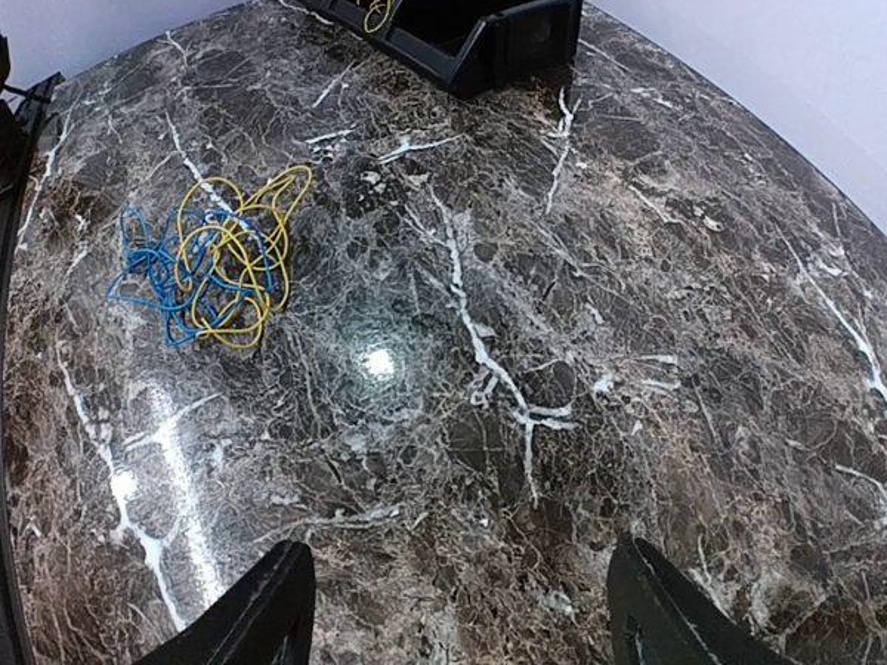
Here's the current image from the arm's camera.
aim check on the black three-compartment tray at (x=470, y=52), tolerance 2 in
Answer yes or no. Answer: No
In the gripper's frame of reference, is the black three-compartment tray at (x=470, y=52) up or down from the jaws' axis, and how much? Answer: 4.5 in up
